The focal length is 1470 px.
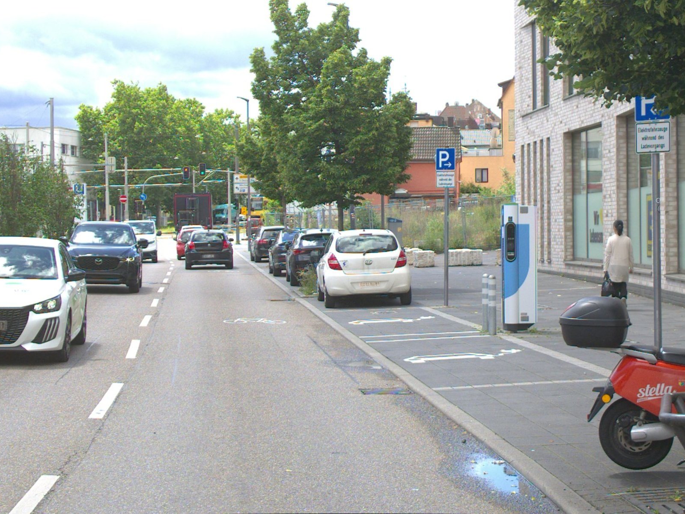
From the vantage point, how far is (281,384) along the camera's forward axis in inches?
600

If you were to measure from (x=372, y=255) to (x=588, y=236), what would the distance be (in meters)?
10.5

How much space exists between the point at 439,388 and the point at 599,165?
21.7 m

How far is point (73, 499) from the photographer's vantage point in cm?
864

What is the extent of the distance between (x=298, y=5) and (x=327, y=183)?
4270 mm

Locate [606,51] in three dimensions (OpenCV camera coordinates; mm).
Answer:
(1401, -1086, 7793)

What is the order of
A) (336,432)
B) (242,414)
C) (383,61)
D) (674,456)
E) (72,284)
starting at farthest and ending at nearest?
(383,61), (72,284), (242,414), (336,432), (674,456)

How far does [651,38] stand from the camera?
7310mm

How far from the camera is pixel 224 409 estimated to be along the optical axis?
13.1 m

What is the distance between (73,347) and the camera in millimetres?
17195

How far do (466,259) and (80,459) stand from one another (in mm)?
36979

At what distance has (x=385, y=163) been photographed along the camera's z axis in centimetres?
3256

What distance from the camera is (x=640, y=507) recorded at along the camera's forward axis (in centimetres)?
832

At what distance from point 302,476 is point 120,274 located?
24998mm

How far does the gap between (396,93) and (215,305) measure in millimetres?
6627

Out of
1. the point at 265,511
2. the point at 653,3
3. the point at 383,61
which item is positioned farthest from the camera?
the point at 383,61

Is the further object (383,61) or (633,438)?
(383,61)

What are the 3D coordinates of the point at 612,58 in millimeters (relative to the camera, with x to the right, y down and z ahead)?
(1451, -1058, 7884)

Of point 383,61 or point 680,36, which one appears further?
point 383,61

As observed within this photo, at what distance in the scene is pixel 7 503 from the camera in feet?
27.6

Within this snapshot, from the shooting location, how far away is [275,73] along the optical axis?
3336 cm

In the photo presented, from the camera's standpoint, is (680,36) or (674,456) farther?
(674,456)

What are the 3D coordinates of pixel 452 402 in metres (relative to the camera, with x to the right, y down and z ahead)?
(1.01, 1.32, 13.47)
